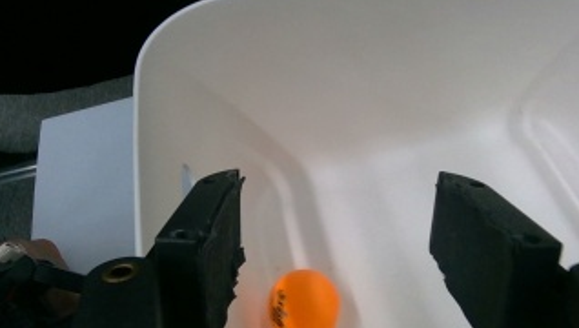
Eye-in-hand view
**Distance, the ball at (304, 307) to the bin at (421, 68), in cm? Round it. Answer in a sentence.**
A straight line from the ball at (304, 307) to the bin at (421, 68) would be 15 centimeters long.

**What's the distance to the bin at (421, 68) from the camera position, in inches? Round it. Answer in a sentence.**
In this image, the depth of the bin at (421, 68) is roughly 9 inches.

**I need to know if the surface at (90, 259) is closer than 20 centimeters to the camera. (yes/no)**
No

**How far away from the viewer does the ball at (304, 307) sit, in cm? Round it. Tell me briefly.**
The ball at (304, 307) sits 22 centimeters from the camera.

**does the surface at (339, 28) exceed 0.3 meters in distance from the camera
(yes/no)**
No

